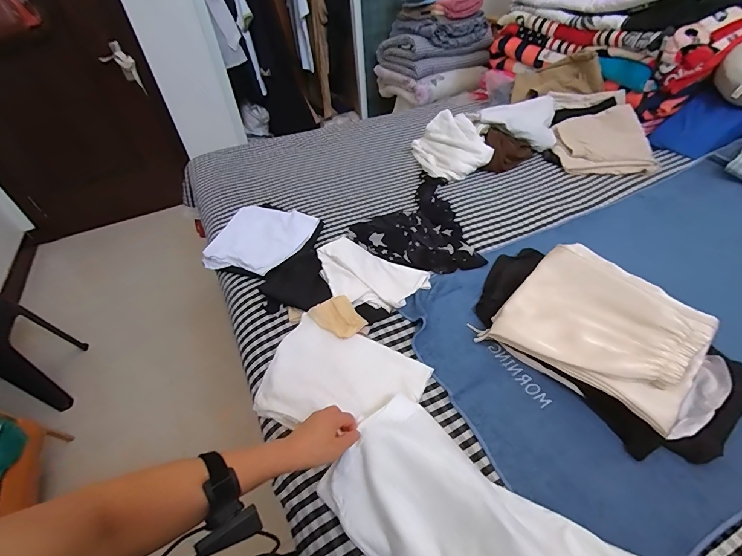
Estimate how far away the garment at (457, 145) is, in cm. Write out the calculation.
Endpoints: (429, 122), (469, 174)
True size: about 24.8 cm
Apparent size = sqrt((469 - 429)^2 + (174 - 122)^2) = 66 px
Focal length: about 350 px
Distance = focal length * true size / apparent size = 350 * 24.8 / 66 = 131.5 cm
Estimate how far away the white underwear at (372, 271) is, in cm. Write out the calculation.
Endpoints: (323, 245), (427, 289)
True size: about 27.6 cm
Apparent size = sqrt((427 - 323)^2 + (289 - 245)^2) = 113 px
Distance = focal length * true size / apparent size = 350 * 27.6 / 113 = 85.5 cm
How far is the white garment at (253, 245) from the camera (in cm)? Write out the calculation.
Endpoints: (203, 262), (319, 220)
True size: about 35.9 cm
Apparent size = sqrt((319 - 203)^2 + (262 - 220)^2) = 123 px
Distance = focal length * true size / apparent size = 350 * 35.9 / 123 = 102.2 cm
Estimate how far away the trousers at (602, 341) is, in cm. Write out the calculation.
Endpoints: (518, 287), (729, 395)
True size: about 47.2 cm
Apparent size = sqrt((729 - 518)^2 + (395 - 287)^2) = 237 px
Distance = focal length * true size / apparent size = 350 * 47.2 / 237 = 69.7 cm
